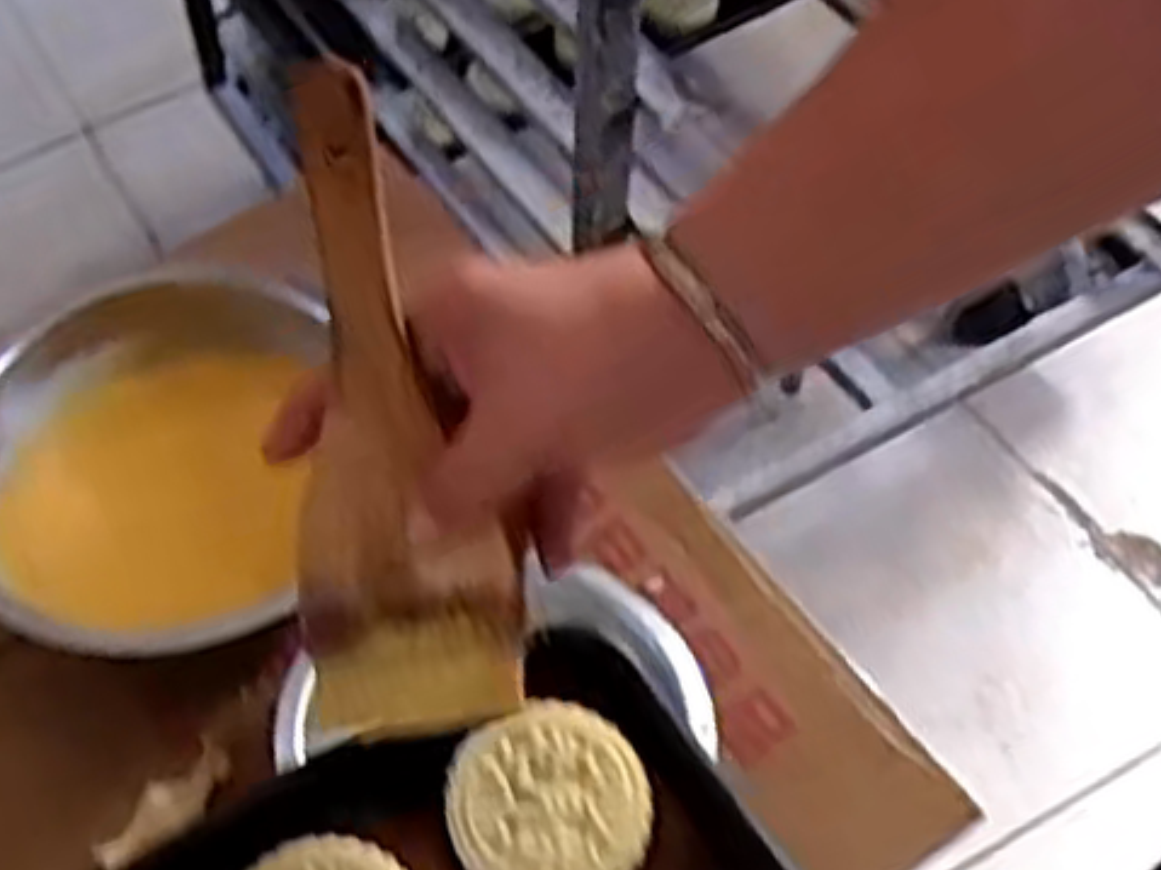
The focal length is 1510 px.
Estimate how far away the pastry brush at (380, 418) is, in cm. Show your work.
Edges: (355, 66), (368, 740)
True size across the line of sight ≈ 21.8 cm
Size in pixels = √((368 − 355)² + (740 − 66)²) = 674 px
Depth = focal length × true size ÷ size in pixels = 1510 × 21.8 ÷ 674 = 48.8 cm
